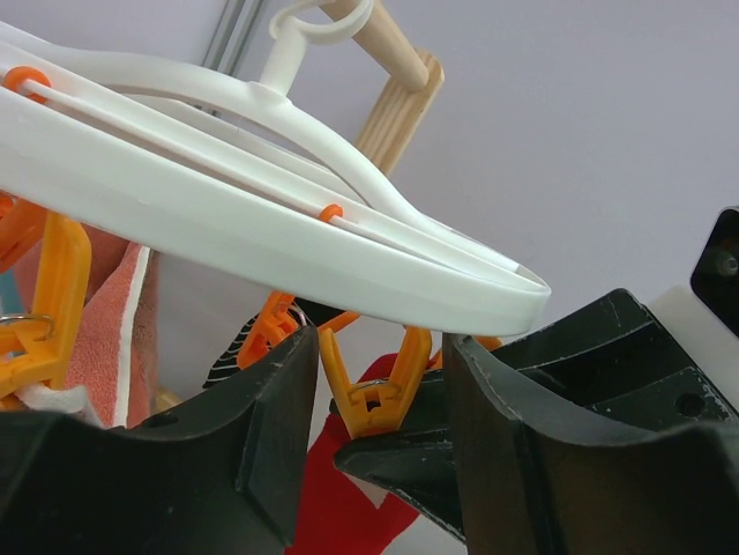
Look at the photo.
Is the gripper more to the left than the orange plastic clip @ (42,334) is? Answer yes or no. no
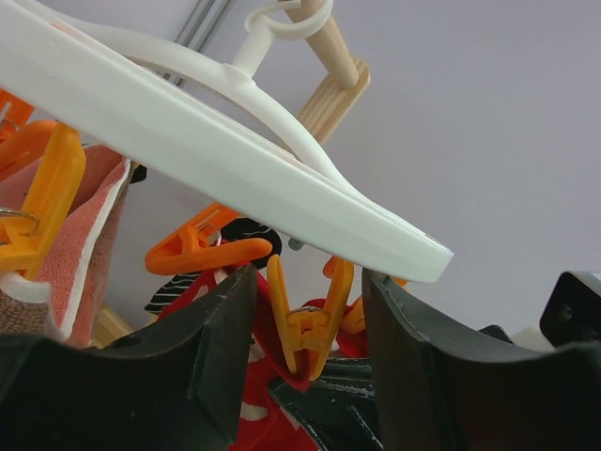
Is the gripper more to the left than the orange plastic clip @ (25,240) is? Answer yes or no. no
